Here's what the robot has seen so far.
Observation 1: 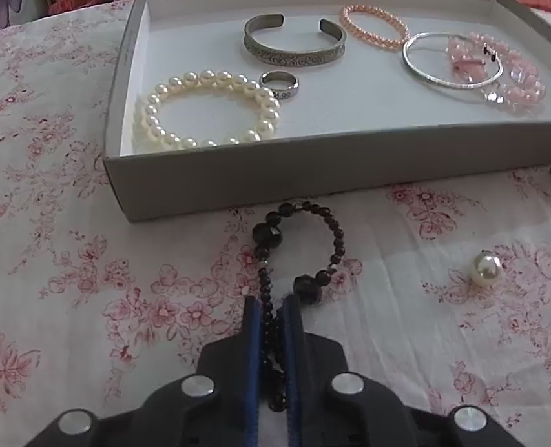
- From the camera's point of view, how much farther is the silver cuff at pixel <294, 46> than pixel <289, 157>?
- 3.9 inches farther.
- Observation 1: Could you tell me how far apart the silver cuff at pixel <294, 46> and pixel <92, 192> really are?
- Approximately 6.2 inches.
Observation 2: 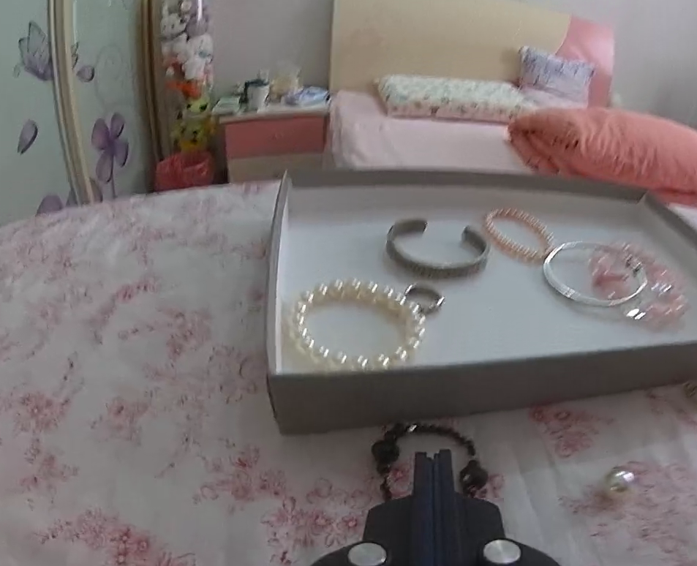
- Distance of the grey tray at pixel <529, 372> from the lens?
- Depth: 6.6 inches.
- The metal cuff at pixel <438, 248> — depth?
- Its depth is about 11.6 inches.
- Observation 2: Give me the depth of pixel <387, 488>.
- Maybe 6.1 inches.
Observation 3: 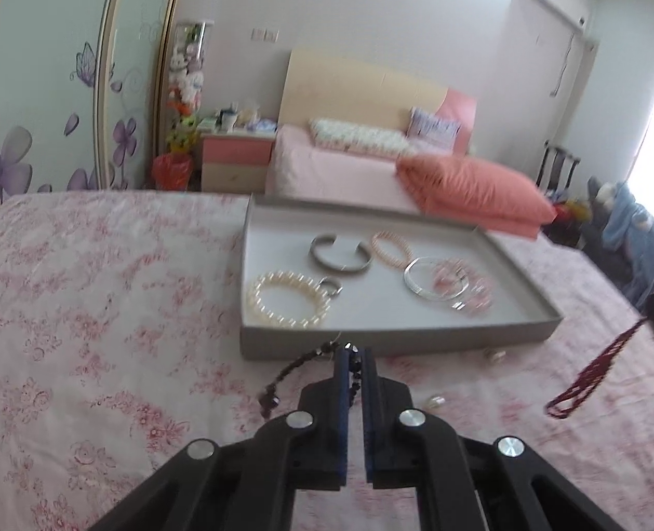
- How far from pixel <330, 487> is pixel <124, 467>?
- Somewhere around 5.9 inches.
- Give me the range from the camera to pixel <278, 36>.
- Its depth is about 67.2 inches.
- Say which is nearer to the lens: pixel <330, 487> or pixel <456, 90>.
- Pixel <330, 487> is nearer the lens.
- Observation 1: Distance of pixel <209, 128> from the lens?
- It's roughly 7.2 inches from the lens.
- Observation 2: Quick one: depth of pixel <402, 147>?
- Roughly 55.5 inches from the viewpoint.
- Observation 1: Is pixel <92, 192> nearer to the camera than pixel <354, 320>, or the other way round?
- Pixel <354, 320>, by the look of it.
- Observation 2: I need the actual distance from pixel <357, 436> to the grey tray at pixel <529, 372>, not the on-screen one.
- 3.0 inches or so.
